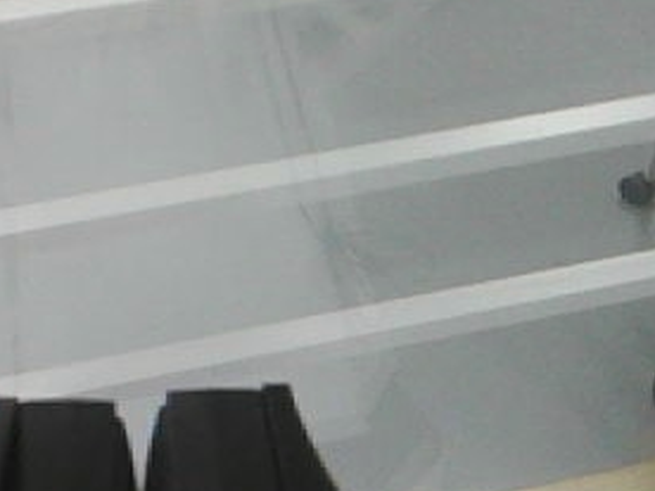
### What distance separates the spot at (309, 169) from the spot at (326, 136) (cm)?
1.2 cm

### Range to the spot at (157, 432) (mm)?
106 mm

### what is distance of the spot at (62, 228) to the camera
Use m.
0.355 m

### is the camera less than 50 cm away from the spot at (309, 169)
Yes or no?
yes

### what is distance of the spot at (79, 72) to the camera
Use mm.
329 mm

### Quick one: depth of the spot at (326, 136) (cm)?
37.1 cm

